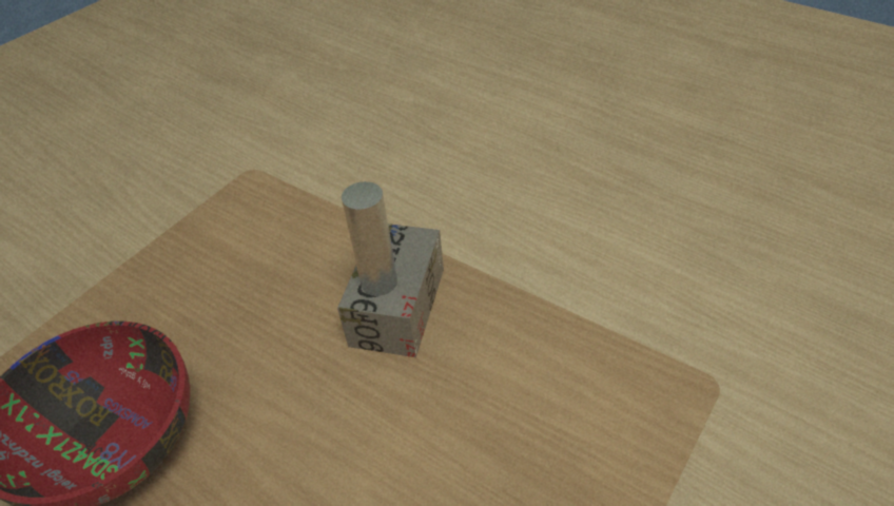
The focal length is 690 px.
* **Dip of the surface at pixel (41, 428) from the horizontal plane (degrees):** 41
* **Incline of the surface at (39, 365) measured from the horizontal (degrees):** 81
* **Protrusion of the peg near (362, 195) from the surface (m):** 0.061
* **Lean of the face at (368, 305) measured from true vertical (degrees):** 89
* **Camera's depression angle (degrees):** 46
